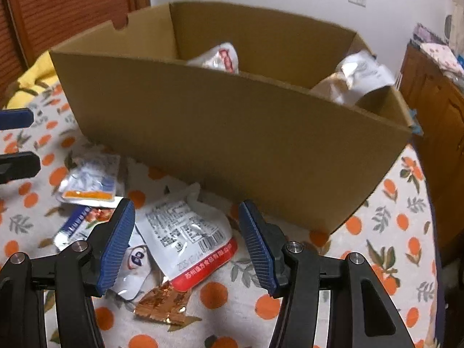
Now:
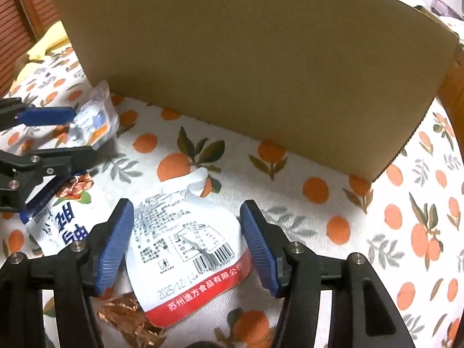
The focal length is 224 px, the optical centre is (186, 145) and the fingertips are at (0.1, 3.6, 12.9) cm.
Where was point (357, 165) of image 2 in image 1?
[317, 221]
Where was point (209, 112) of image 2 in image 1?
[190, 172]
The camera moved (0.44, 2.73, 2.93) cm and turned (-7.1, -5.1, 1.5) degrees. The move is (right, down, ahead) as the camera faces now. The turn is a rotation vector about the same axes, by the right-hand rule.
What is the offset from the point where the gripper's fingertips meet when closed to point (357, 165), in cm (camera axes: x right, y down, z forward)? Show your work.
Match in image 1: (317, 221)
Lens distortion: too large to triangulate
Depth ≈ 11.6 cm
Right of the camera ≈ 11.4 cm
Down from the camera ≈ 1.4 cm
From the fingertips = (right, down, depth) - fingertips = (11.4, 1.4, 11.6) - (0.1, 3.6, 12.9) = (11.3, -2.2, -1.3) cm
Would the fingertips close on that exact spot? no
